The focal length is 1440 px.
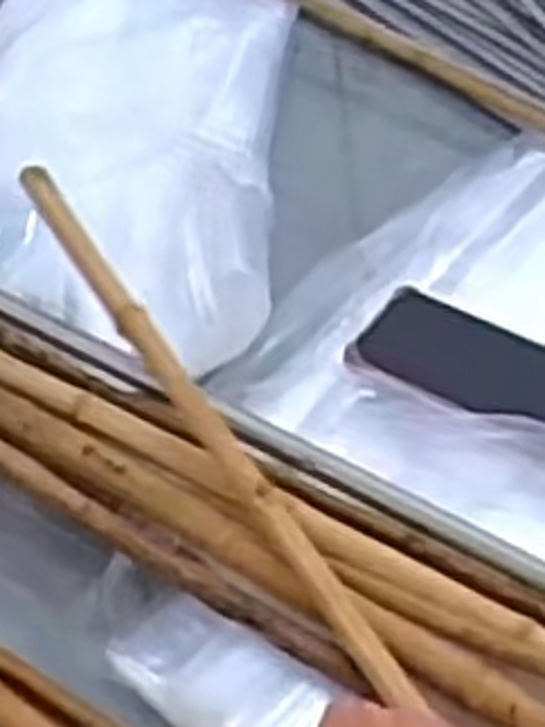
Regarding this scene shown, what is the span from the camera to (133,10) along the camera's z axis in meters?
1.203

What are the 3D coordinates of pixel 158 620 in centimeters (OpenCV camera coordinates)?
(-6.4, 14.4, 80.2)

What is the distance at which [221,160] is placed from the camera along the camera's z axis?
39.05 inches

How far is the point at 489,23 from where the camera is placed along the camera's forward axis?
4.053ft

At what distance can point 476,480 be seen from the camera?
2.623 ft

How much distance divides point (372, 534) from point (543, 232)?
0.296 metres

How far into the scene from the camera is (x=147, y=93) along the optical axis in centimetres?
102.2

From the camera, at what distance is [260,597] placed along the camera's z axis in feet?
2.488

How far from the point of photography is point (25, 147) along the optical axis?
40.94 inches

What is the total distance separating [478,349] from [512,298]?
57mm

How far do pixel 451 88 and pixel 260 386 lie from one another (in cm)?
42.0

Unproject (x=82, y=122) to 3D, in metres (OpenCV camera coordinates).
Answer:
(-0.136, -0.172, 1.029)

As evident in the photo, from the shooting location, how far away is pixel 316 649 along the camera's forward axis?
0.743 meters

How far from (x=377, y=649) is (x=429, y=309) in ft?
0.803

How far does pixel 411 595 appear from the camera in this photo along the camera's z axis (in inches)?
29.93

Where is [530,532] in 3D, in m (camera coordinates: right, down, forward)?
(0.138, 0.091, 0.777)

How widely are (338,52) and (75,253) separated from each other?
0.409 meters

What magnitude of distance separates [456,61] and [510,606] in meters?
0.583
